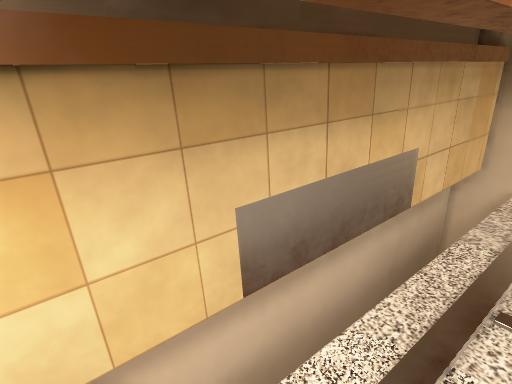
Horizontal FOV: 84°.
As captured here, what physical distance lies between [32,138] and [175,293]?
375 mm

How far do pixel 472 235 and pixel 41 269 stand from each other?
1168 mm

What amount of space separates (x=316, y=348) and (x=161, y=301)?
95.0cm

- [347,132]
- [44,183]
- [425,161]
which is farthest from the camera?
[425,161]

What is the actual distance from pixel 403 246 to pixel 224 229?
127.7 centimetres

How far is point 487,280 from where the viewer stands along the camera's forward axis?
70.7 centimetres

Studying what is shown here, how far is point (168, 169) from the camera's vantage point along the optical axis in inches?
20.29

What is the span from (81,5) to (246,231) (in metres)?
0.531

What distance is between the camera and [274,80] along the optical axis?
604mm

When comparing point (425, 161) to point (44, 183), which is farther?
point (425, 161)

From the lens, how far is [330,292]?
3.978 ft

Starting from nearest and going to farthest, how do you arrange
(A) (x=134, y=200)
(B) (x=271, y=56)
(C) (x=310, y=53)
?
(A) (x=134, y=200), (B) (x=271, y=56), (C) (x=310, y=53)

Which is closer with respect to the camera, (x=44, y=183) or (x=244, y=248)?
(x=44, y=183)

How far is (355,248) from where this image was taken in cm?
124.5

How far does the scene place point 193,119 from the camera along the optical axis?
520 mm

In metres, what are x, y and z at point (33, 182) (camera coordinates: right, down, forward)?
(-0.317, -0.014, 0.404)

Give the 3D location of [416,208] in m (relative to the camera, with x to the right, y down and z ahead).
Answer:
(0.856, 0.088, 1.514)

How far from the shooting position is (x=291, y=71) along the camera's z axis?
2.050 ft

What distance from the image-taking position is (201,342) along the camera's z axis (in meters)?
0.851

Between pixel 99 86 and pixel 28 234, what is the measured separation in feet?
0.791

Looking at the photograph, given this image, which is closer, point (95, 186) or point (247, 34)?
point (95, 186)

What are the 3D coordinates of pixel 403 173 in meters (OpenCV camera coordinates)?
(0.542, -0.068, 1.042)

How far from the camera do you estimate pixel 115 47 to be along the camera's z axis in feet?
1.350
